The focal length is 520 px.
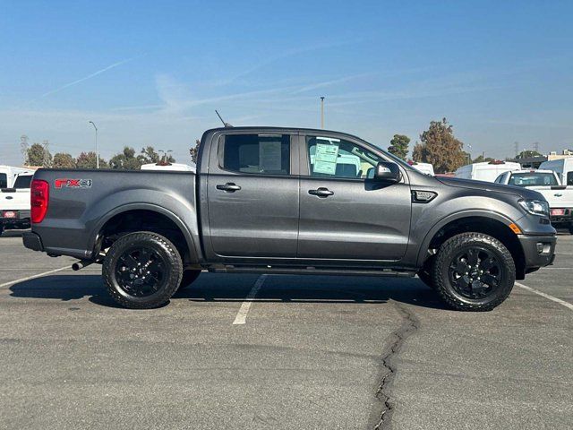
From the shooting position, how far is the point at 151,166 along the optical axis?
40.3 feet

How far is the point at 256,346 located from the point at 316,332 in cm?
68

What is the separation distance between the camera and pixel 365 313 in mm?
5707

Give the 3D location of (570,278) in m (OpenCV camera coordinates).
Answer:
(4.37, 0.97, 7.96)

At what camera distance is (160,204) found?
224 inches

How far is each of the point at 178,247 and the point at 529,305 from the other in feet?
13.8

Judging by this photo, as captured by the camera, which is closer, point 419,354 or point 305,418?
point 305,418

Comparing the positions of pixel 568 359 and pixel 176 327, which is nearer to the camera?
pixel 568 359

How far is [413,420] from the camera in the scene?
319 centimetres

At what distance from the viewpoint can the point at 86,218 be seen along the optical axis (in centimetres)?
575

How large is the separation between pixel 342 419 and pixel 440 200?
318 cm

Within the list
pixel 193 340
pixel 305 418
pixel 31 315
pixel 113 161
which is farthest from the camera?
pixel 113 161

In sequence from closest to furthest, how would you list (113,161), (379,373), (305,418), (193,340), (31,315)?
(305,418) < (379,373) < (193,340) < (31,315) < (113,161)

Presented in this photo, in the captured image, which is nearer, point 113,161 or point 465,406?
point 465,406

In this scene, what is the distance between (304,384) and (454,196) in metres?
2.96

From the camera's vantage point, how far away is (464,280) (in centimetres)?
578

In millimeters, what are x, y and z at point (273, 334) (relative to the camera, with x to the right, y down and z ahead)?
(-124, 1137, 4922)

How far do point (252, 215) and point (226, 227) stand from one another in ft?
1.03

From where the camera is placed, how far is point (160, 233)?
19.9 ft

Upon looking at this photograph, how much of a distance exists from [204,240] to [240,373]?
2108mm

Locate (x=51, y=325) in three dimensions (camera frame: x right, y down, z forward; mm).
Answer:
(-2389, 1124, 5258)

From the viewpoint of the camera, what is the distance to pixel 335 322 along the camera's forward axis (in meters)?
5.36

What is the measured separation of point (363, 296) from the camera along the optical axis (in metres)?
6.63
